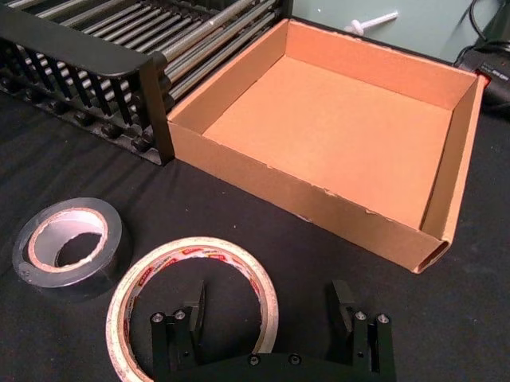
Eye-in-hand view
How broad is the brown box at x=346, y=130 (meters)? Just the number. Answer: 0.203
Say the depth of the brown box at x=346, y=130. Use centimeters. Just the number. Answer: 28.4
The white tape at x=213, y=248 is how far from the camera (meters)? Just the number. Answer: 0.201
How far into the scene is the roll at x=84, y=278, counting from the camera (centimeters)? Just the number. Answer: 16.9
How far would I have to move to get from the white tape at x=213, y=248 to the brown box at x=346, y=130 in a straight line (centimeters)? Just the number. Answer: 16.5
